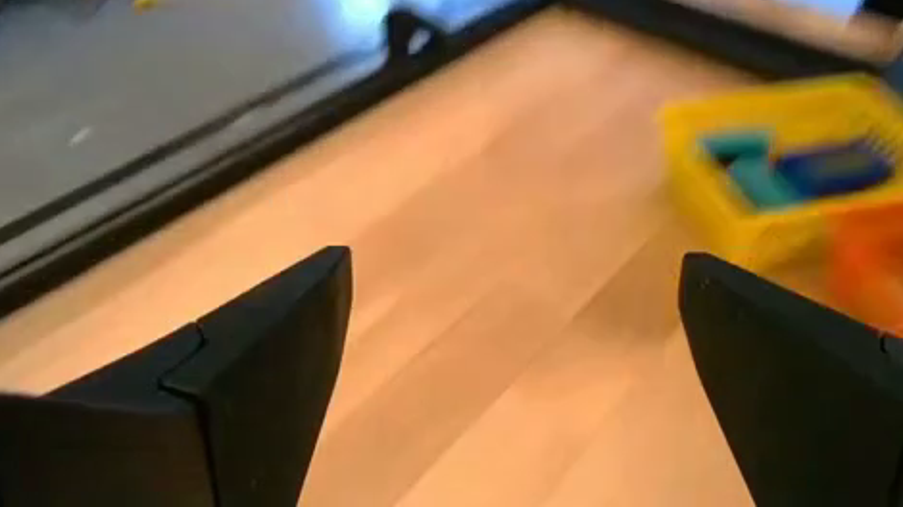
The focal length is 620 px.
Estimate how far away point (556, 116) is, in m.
0.497
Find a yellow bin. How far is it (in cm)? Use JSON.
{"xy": [827, 110], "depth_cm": 42.9}
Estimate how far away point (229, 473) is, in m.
0.064
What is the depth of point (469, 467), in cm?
28.7
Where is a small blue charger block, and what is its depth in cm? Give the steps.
Location: (836, 169)
Endpoints: (786, 178), (890, 159)
Span in pixels = sqrt((890 - 786)**2 + (178 - 159)**2) = 106 px
Physical span ~ 6.8 cm
Depth = focal length * physical span / span in pixels = 620 * 6.8 / 106 = 39.8 cm
